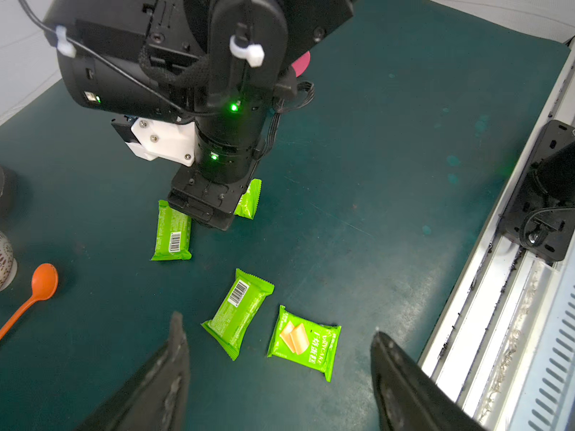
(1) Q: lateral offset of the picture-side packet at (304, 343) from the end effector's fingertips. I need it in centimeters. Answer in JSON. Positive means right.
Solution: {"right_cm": 2.7}
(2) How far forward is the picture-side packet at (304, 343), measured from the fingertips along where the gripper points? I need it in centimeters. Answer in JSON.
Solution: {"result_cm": 11.1}
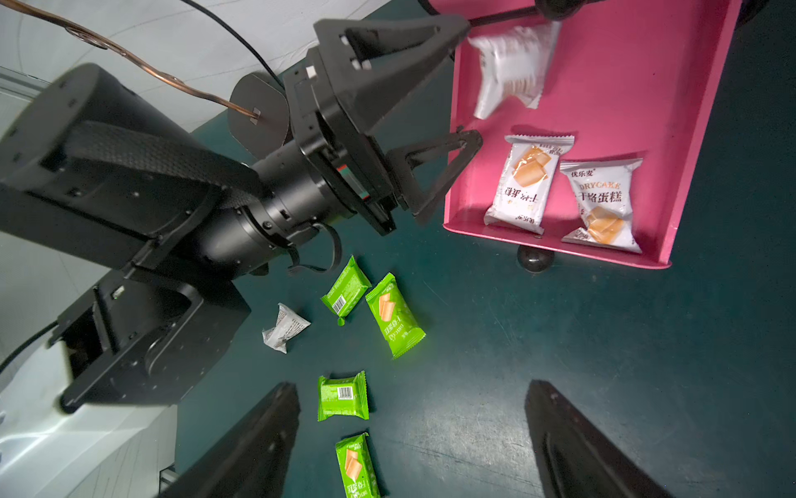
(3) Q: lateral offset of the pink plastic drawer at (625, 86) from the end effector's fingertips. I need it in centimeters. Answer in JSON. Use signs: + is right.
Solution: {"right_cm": 16.4}
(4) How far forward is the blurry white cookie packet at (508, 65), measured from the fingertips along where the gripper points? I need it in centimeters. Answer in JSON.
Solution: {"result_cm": 16.8}
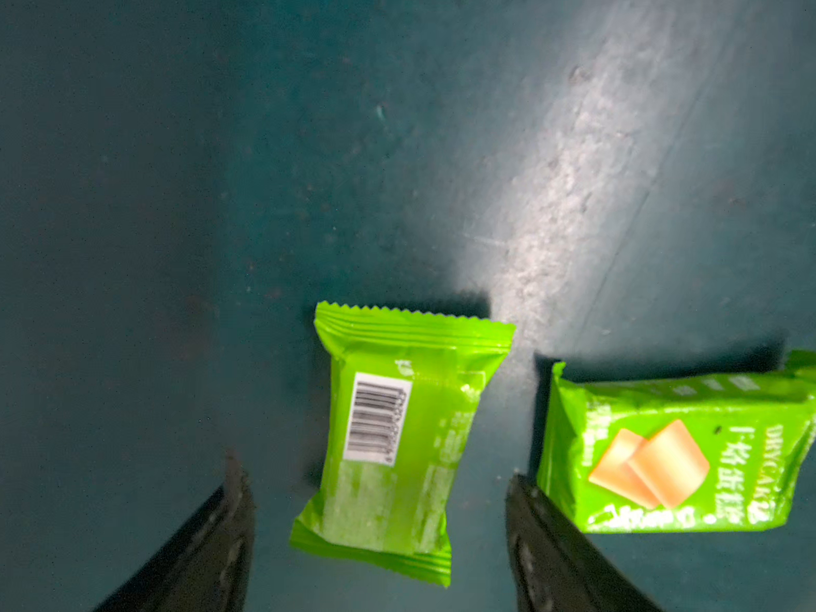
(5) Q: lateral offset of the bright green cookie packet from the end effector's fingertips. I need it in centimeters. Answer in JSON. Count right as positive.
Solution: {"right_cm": 0.4}
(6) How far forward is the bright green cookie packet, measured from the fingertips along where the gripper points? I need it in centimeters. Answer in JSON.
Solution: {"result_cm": 0.6}
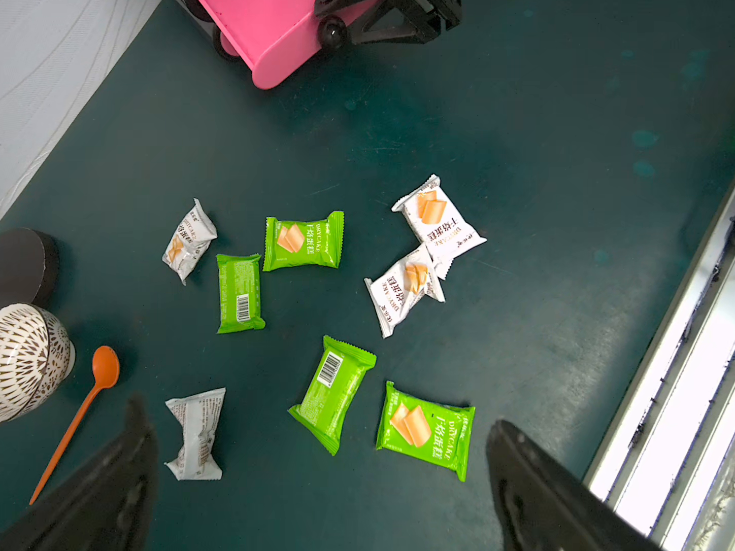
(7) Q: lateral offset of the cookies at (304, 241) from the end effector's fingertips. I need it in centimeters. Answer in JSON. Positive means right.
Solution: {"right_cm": -1.9}
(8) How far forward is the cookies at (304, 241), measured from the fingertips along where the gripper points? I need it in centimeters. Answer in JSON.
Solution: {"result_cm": 24.5}
